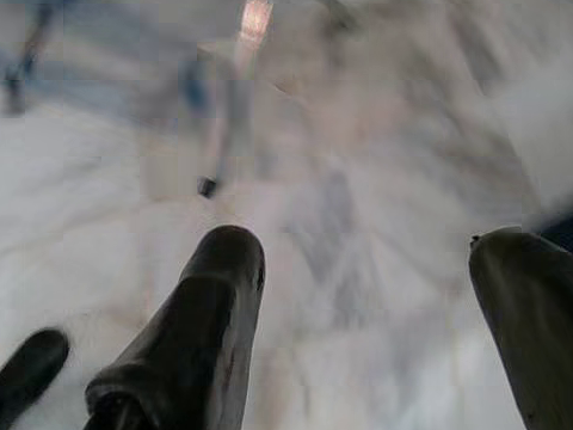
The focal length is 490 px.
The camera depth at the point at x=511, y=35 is 96.1 centimeters.
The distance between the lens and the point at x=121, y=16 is 94.9 centimeters.
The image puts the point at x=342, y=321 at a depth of 73.4 centimeters.
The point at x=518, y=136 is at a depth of 87.9 centimeters.
